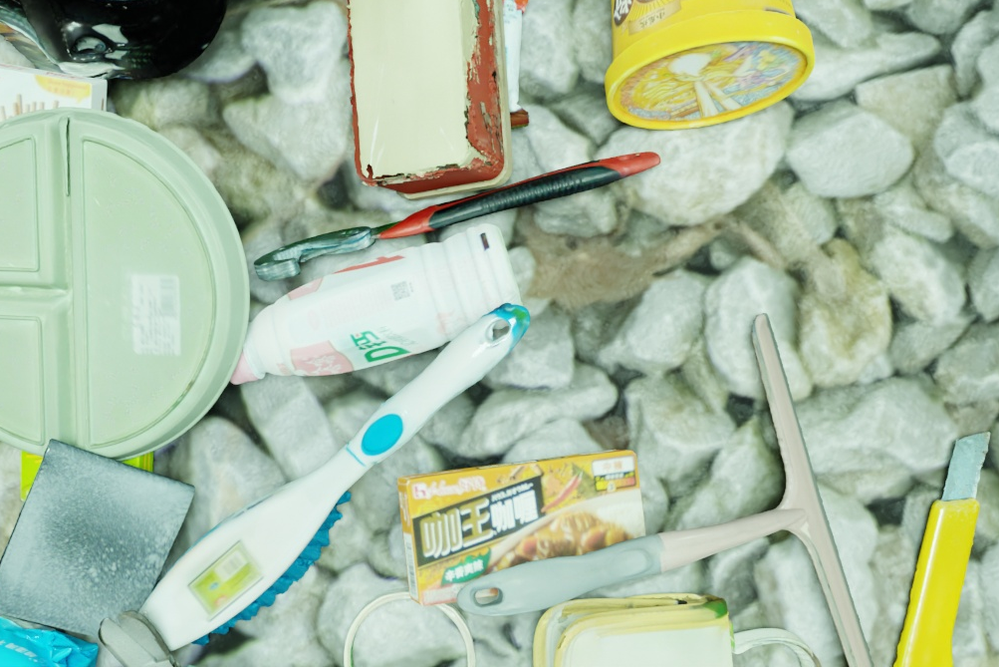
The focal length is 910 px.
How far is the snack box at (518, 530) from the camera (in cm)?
56.6
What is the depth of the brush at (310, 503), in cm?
56.4
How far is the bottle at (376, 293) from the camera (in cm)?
59.3
